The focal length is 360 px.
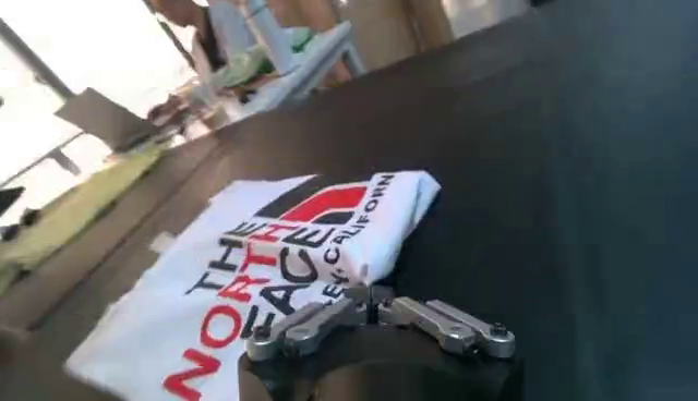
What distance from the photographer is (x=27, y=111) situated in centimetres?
260.9

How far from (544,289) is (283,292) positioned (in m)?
0.17

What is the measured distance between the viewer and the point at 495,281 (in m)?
0.19

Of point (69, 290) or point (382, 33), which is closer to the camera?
point (69, 290)

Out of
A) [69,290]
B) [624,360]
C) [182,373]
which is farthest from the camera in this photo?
[69,290]

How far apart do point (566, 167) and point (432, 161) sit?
10.7 centimetres

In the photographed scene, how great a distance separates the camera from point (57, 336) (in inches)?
16.46

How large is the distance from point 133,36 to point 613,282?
168.96 inches

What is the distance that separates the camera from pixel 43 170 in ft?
8.64

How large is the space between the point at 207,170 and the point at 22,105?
9.799 ft

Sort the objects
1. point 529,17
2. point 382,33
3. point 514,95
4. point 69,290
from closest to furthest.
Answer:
point 514,95
point 529,17
point 69,290
point 382,33

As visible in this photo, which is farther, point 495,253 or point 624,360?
point 495,253

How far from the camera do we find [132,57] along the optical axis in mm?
3430

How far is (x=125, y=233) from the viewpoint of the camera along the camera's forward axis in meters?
0.59

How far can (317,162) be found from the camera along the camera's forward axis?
0.43 metres

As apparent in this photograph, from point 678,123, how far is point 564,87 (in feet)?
0.33

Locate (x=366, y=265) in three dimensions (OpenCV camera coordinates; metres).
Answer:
(0.010, 0.038, 0.224)

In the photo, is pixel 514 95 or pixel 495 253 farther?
pixel 514 95

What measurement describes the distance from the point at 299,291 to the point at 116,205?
28.19 inches

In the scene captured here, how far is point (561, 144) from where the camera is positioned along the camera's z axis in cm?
24.7

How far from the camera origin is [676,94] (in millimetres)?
229

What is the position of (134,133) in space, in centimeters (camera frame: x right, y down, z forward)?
(-85.6, -28.2, 139.0)

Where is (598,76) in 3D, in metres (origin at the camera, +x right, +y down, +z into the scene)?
(0.200, -0.104, 0.284)
